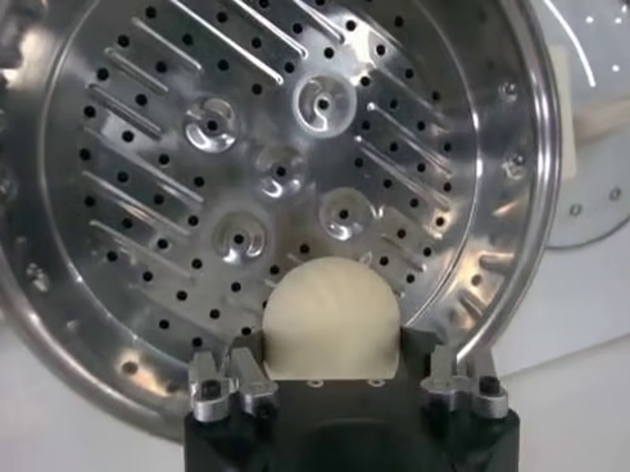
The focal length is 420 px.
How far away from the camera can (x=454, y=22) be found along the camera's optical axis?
26.3 cm

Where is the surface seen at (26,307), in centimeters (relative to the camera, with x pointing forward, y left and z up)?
(18.9, 13.1, -3.2)

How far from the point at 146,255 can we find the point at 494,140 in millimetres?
237

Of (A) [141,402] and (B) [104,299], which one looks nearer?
(A) [141,402]

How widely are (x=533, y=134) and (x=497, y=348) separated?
33.2 cm

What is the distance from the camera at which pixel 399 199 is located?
288 mm

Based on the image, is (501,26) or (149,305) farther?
(149,305)

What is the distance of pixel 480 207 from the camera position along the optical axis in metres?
0.288

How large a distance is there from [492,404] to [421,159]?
0.182 meters

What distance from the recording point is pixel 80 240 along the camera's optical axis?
260mm

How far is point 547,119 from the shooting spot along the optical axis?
0.755ft

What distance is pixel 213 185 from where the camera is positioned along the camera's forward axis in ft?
0.881

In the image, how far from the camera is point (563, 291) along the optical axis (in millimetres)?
505

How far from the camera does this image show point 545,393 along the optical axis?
513mm

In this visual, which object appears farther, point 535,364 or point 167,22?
point 535,364

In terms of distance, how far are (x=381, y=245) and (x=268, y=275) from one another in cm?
7.9

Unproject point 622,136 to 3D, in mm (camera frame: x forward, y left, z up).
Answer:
(488, -358, 116)
